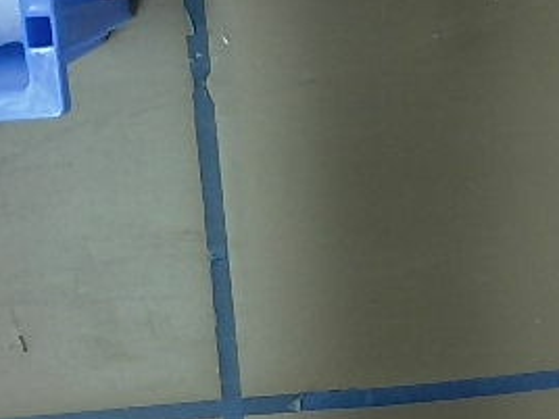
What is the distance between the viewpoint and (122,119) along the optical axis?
18.56 inches

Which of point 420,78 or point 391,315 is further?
point 391,315

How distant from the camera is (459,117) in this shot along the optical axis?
46.8 centimetres

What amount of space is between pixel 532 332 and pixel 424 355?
2.22 inches

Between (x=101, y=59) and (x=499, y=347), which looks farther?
(x=499, y=347)

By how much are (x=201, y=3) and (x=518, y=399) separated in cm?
25.8

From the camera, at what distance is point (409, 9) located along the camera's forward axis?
455 mm

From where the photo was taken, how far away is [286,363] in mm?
503

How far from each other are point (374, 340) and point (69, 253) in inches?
6.25

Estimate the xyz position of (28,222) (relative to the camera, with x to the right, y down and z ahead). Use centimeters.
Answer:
(-12.4, 0.6, 48.6)

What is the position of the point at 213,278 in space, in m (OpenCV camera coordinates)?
(-0.033, 0.034, 0.492)

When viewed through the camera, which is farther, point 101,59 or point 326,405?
point 326,405

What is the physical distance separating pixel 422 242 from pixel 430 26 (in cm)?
10.8

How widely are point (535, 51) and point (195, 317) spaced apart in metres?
0.215

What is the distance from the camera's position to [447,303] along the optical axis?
0.493 m

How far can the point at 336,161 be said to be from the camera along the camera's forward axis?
18.70 inches

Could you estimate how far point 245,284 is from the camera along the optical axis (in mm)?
492

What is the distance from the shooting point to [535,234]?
48.3 cm

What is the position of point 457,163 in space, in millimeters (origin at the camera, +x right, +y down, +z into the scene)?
(88, -23, 474)

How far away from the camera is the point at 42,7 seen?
0.322m

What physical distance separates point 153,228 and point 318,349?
4.08 inches
